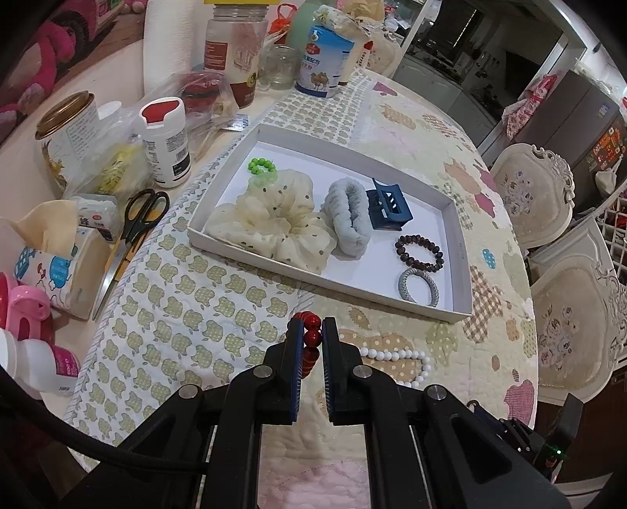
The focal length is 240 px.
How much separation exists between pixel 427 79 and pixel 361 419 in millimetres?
3524

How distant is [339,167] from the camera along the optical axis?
0.344 metres

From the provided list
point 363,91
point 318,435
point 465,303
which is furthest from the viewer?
point 363,91

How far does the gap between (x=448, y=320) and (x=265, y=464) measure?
0.860ft

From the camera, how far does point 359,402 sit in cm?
6.7

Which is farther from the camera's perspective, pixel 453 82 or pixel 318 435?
pixel 453 82

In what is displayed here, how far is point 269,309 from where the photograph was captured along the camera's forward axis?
22.6 cm

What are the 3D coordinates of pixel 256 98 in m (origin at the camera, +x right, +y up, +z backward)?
(-0.117, 0.341, -0.405)

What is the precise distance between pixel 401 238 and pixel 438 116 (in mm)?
702

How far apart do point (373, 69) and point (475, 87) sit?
98.09 inches

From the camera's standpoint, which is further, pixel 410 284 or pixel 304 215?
pixel 410 284

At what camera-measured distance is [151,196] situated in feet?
0.774

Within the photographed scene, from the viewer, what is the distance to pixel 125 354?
16.3cm

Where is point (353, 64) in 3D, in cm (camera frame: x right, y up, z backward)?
(10.7, 53.6, -47.7)

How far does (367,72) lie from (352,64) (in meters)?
0.331

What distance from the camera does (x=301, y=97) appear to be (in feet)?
1.435

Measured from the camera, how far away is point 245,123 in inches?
13.82

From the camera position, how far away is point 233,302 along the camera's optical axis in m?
0.219

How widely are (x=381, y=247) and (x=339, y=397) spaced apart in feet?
0.803

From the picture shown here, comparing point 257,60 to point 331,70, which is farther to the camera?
point 331,70

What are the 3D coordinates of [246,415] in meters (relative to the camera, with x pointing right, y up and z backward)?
(-0.018, -0.041, -0.054)

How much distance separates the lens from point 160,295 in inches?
7.77

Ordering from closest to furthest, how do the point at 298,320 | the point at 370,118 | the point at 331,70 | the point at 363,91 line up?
the point at 298,320 → the point at 331,70 → the point at 370,118 → the point at 363,91
